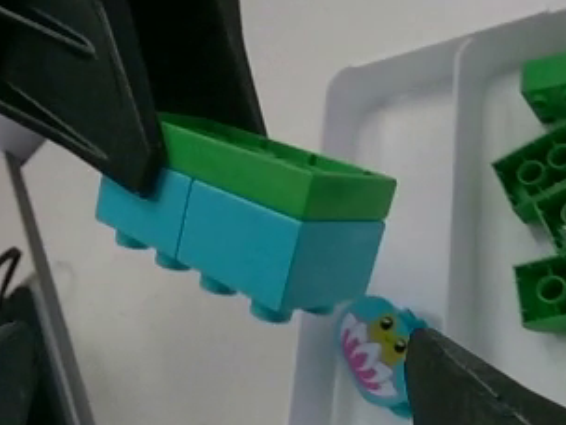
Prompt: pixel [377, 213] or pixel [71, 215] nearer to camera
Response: Looking at pixel [377, 213] and pixel [71, 215], what sits nearer the lens is pixel [377, 213].

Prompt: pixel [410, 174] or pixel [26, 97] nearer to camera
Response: Looking at pixel [410, 174] and pixel [26, 97], what sits nearer the lens is pixel [26, 97].

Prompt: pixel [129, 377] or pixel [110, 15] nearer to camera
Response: Looking at pixel [129, 377] and pixel [110, 15], what sits nearer the lens is pixel [110, 15].

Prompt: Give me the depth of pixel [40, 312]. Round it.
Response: Measured from the camera, pixel [40, 312] is 60 cm away.

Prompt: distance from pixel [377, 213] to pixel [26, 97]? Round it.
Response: Taking depth into account, pixel [377, 213] and pixel [26, 97] are 10 cm apart.

